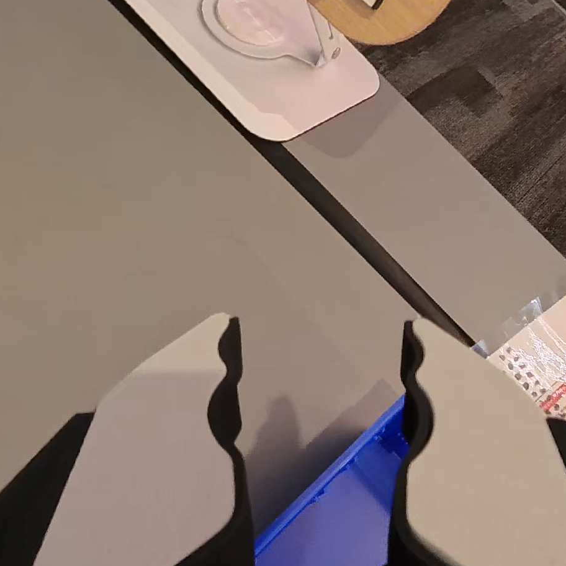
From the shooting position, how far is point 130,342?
324mm

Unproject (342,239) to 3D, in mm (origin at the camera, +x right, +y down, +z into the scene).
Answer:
(50, -30, 411)

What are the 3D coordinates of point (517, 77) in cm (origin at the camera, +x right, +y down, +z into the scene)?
(90.5, -75.8, 198.7)

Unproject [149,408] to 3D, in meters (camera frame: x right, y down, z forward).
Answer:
(-0.024, 0.024, 0.092)

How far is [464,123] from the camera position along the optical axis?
68.99 inches

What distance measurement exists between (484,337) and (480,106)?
5.425 feet

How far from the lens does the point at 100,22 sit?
454 mm

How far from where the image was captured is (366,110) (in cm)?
49.5

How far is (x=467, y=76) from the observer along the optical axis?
189.0 centimetres

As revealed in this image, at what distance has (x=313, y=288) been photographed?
0.380 m

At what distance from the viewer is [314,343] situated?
357 millimetres

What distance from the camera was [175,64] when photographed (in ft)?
1.497

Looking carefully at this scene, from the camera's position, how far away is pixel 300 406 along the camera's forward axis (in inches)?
13.00
